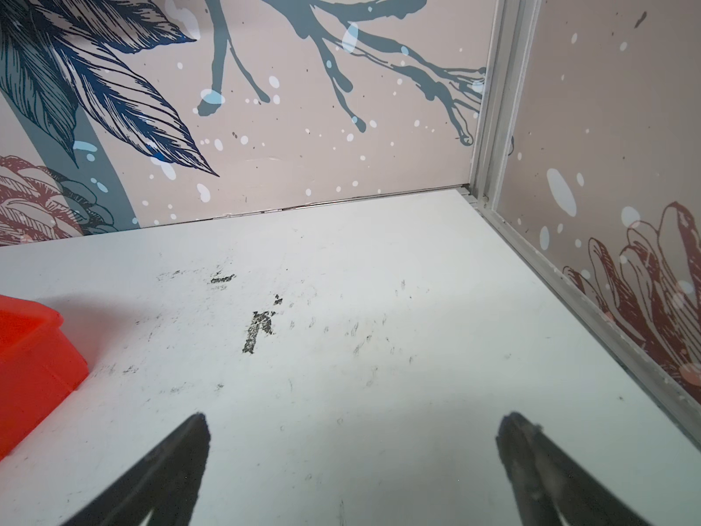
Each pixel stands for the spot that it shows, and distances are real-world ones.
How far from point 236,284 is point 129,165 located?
27.9cm

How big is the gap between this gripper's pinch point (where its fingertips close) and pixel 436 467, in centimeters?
12.2

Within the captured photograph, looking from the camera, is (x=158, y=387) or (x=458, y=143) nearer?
(x=158, y=387)

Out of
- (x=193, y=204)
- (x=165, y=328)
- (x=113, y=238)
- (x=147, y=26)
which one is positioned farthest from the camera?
(x=193, y=204)

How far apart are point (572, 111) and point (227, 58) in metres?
0.421

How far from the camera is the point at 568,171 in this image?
0.334 m

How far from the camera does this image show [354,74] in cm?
40.7

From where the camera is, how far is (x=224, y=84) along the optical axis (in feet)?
1.316

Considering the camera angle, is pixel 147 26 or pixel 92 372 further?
pixel 147 26

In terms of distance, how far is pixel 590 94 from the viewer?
0.291 meters

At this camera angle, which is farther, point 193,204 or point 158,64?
point 193,204

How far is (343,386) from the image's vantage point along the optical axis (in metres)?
0.226

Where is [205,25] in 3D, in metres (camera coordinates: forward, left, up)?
(0.366, 0.180, 0.276)

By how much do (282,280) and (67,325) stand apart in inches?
8.36

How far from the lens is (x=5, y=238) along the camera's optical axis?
469mm

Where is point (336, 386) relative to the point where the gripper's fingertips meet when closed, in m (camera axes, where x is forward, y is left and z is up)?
(0.132, 0.011, -0.039)

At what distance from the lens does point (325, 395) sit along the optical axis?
0.731 feet

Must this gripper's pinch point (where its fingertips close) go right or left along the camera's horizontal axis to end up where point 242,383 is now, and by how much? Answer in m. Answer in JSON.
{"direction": "left", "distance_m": 0.086}

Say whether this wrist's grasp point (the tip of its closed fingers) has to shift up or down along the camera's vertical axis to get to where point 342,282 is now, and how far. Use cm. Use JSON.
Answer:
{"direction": "up", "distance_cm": 2.9}

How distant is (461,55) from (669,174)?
0.931ft

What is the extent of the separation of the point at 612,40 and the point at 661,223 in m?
0.162

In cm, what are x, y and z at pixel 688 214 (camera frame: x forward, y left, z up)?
(22.5, -26.4, 3.6)

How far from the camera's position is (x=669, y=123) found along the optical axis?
0.227 meters

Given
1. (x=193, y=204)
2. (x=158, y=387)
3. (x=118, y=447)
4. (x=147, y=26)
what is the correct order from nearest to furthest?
(x=118, y=447) < (x=158, y=387) < (x=147, y=26) < (x=193, y=204)

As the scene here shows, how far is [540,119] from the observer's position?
36.7 centimetres

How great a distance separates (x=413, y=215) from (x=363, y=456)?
0.297m

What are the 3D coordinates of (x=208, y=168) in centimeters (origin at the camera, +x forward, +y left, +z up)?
(45.5, 21.8, 13.5)
